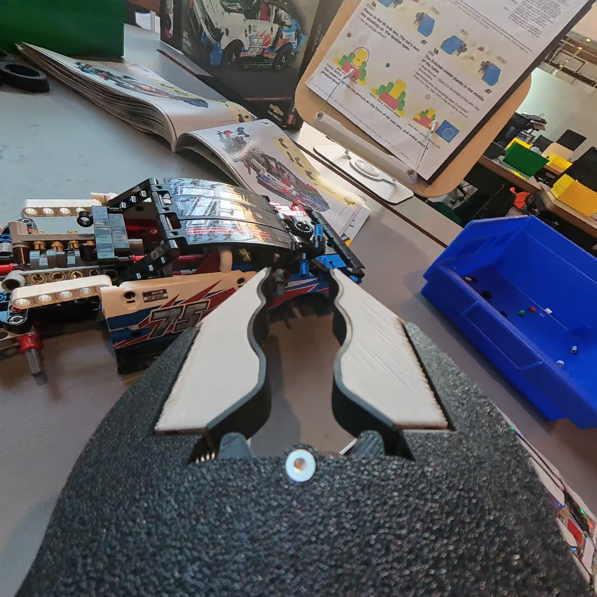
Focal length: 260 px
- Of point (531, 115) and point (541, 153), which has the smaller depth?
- Point (531, 115).
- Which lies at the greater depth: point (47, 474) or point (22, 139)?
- Point (22, 139).
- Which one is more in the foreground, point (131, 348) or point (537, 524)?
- Point (537, 524).
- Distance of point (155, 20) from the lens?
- 81.6 cm.
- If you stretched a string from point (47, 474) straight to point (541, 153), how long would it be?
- 575.7 cm.
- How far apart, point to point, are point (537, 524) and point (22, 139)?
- 42.8 cm.
